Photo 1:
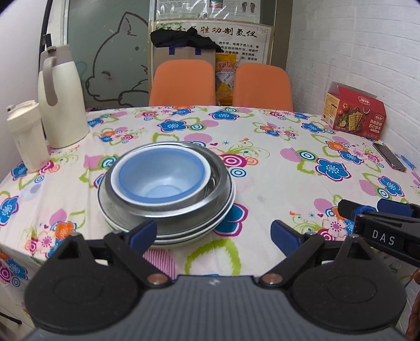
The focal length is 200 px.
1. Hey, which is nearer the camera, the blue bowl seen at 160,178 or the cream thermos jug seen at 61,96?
blue bowl
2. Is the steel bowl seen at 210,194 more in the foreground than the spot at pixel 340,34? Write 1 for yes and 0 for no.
1
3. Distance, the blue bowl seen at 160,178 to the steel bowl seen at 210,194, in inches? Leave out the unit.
3.5
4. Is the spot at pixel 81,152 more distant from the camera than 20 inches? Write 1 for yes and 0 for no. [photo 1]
0
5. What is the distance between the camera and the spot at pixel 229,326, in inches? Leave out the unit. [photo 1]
1.6
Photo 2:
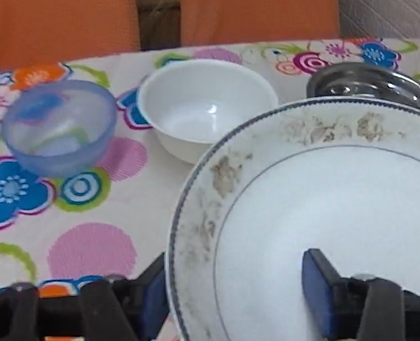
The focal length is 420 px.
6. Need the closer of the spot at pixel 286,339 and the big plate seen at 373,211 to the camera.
spot at pixel 286,339
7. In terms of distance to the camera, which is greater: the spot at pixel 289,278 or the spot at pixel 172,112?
spot at pixel 172,112
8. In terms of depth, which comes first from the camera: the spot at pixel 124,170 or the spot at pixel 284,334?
spot at pixel 284,334
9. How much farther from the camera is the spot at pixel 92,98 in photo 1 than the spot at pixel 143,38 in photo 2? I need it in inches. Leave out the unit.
12.8
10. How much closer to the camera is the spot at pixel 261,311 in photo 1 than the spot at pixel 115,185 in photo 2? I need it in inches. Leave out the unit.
11.3
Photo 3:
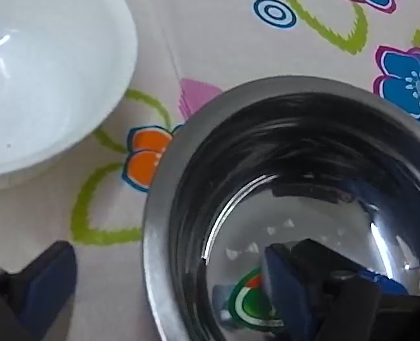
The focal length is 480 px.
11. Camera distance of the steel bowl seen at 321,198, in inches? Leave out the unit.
7.7
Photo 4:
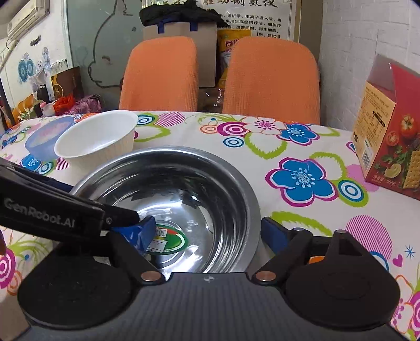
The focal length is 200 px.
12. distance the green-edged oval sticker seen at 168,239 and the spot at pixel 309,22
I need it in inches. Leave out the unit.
49.0
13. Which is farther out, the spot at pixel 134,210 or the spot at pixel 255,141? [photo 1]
spot at pixel 255,141
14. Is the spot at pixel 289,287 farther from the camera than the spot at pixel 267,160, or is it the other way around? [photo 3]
spot at pixel 267,160
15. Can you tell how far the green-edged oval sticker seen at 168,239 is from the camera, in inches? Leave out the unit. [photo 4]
5.9
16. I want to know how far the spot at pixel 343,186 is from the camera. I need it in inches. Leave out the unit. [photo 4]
7.5
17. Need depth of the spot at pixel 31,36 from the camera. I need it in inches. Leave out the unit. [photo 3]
7.4
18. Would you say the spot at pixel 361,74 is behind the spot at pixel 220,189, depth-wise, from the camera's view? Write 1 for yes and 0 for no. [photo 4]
1
